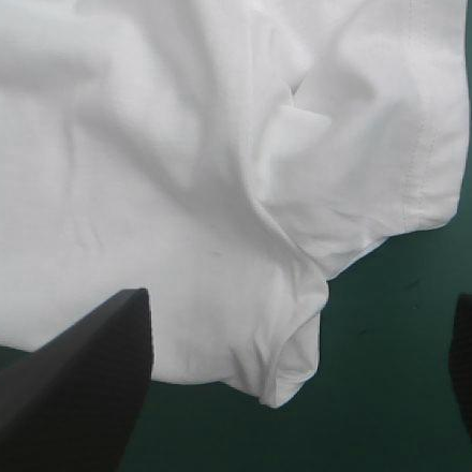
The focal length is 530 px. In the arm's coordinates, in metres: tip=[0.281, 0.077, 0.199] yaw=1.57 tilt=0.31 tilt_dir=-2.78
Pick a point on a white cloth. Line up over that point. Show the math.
White cloth: at (203, 131)
Going straight down, the gripper lands at: (326, 247)
Error right in the image ~ -0.056 m
Error up in the image ~ 0.049 m
Image right, in the arm's axes = (cos(yaw), sin(yaw)) = (cos(1.57), sin(1.57)) = (0.001, 1.000)
Image up, in the arm's axes = (-sin(yaw), cos(yaw)) = (-1.000, 0.001)
Move = error right * image right + error up * image up = -0.056 * (0.001, 1.000) + 0.049 * (-1.000, 0.001) = (-0.049, -0.056) m
Target = tip + move = (0.281, 0.077) + (-0.049, -0.056) = (0.232, 0.021) m
Length of the move = sqrt((-0.049)**2 + (-0.056)**2) = 0.074 m
Already lined up (within 0.02 m)? 0.074 >= 0.02, so no
